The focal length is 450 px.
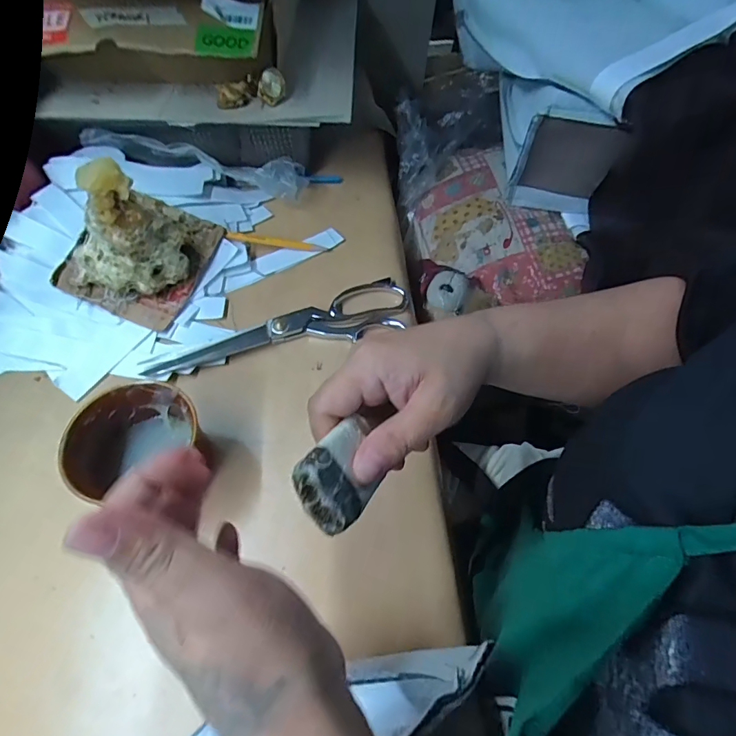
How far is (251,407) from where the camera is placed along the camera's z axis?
0.379m

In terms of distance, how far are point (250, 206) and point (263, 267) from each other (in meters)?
0.092

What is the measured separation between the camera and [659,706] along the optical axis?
0.140 meters

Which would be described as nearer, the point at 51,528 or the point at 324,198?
the point at 51,528

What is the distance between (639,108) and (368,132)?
0.298 metres

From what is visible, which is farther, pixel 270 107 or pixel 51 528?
pixel 270 107

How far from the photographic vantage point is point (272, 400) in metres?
0.380

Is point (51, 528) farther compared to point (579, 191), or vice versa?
point (579, 191)

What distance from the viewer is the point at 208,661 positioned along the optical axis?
129mm

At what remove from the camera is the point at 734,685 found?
13.2 cm

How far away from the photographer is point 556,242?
507mm

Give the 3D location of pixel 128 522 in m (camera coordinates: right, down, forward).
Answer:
(-0.071, 0.046, 0.133)

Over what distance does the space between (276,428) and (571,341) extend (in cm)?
23.2

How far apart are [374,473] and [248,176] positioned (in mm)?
379

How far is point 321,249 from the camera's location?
470 millimetres

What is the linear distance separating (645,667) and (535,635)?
55 mm

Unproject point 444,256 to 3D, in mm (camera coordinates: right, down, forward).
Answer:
(89, -129, 521)

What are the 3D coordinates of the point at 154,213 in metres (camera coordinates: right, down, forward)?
(-0.210, -0.152, 0.440)

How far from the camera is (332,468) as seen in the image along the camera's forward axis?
0.204 meters

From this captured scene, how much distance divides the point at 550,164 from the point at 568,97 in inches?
2.45

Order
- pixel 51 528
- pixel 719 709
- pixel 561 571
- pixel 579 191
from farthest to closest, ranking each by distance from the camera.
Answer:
1. pixel 579 191
2. pixel 51 528
3. pixel 561 571
4. pixel 719 709

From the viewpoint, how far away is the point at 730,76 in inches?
14.61

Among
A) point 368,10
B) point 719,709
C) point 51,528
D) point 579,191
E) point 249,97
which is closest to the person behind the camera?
point 719,709
